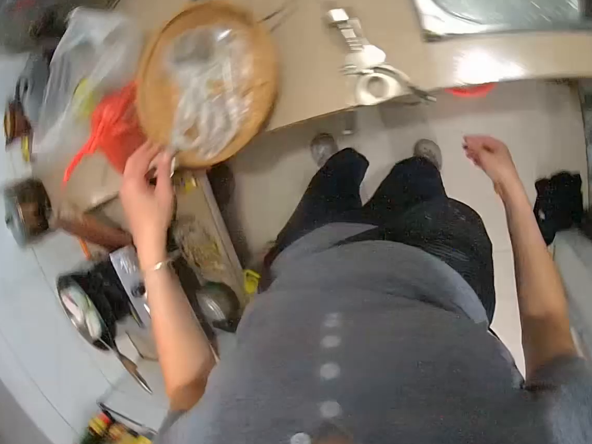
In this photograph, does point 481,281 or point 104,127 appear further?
point 104,127

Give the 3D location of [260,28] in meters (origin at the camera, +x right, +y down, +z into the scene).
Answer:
(-0.061, -0.300, 0.426)

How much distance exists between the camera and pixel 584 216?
0.908 m

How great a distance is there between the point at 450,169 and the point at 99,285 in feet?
4.341

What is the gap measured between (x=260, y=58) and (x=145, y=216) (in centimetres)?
28.8

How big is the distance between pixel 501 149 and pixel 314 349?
46.4 centimetres

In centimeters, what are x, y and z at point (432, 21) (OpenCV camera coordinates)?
(19.6, -30.9, 37.9)

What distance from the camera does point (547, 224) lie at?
0.999 meters

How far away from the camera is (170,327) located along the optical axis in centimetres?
37.9

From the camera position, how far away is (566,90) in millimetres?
809

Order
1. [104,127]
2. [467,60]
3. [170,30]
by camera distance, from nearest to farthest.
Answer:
[467,60], [170,30], [104,127]

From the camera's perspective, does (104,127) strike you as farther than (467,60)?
Yes

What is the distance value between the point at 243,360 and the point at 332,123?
1130 millimetres

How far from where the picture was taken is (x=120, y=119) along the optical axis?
536mm

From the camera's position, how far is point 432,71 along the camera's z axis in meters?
0.362

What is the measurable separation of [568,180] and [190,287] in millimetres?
1632

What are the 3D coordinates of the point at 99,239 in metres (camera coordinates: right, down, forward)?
(-0.614, 0.042, 0.856)

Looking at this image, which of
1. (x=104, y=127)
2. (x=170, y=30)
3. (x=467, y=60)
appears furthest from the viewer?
(x=104, y=127)

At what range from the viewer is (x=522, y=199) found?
0.374m

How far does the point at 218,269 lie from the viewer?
1283mm

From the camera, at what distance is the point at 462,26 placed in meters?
0.368

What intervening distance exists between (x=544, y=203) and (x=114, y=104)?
1412mm
